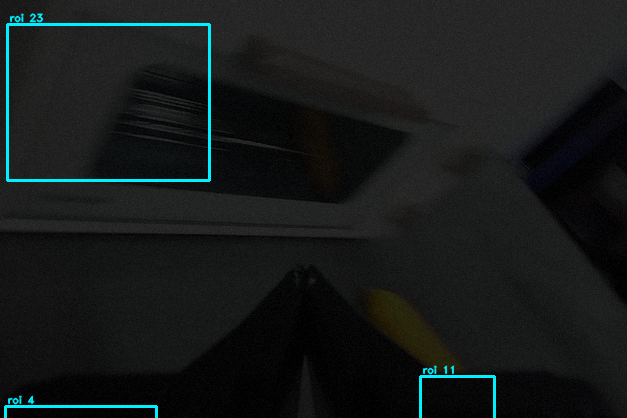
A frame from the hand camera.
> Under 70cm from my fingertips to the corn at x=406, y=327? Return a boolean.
True
